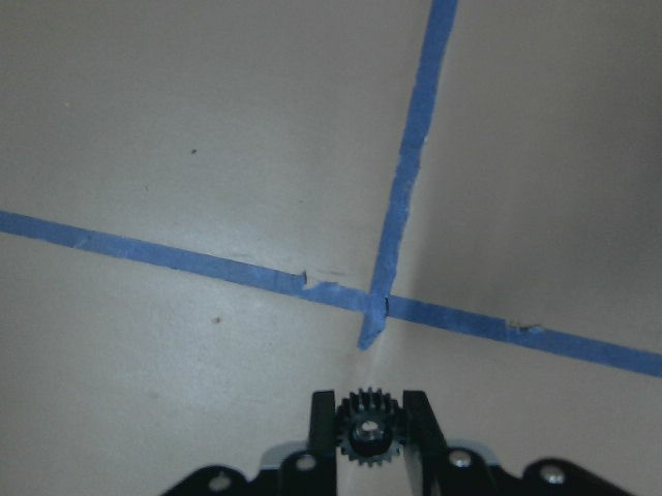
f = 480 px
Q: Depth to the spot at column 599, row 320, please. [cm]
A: around 20.2 cm
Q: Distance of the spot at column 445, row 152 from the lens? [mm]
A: around 199 mm
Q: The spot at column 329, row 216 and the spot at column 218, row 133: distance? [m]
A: around 0.060 m
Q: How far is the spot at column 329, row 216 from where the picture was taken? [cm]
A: around 20.9 cm
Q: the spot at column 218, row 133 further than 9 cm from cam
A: yes
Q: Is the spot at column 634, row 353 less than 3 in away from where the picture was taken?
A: no
